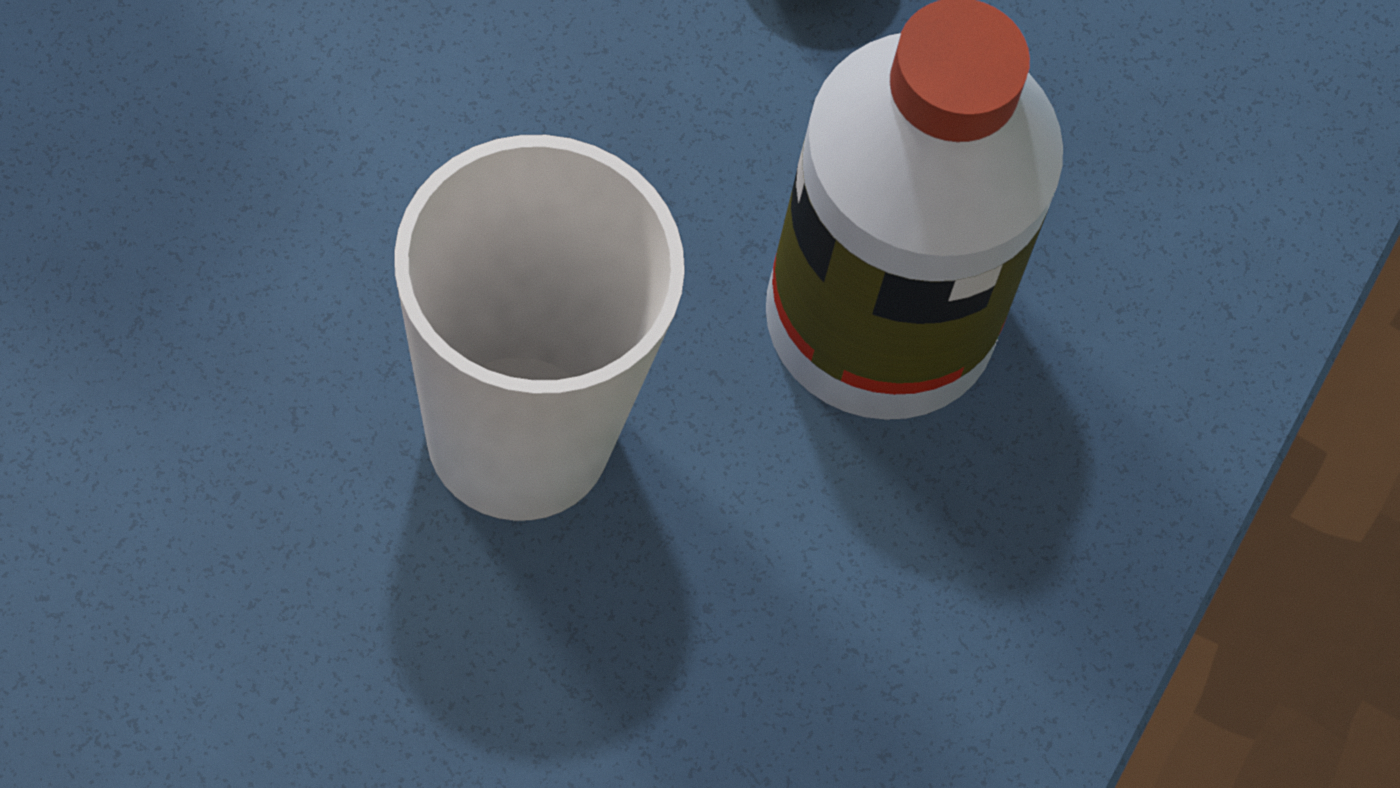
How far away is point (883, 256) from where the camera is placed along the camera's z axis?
0.85 meters

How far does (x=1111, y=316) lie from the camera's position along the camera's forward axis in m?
0.94

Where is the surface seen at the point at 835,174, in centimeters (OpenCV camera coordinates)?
(3.1, -5.1, 84.2)

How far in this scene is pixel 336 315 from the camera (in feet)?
3.02

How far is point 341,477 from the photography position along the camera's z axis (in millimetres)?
901

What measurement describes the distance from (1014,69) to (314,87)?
21.5 cm

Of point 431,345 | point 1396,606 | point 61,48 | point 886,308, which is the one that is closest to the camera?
point 431,345

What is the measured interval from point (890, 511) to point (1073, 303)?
7.8 centimetres

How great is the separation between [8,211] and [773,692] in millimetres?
230

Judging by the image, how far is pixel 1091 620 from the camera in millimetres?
904

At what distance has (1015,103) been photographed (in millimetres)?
820

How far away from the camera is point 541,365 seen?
35.99 inches

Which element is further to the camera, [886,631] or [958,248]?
[886,631]

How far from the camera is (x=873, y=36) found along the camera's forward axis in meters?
0.97

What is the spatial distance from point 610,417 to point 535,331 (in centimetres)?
6.5

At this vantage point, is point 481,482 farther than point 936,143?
Yes

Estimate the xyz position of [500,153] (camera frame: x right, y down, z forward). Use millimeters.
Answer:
(-46, -55, 836)
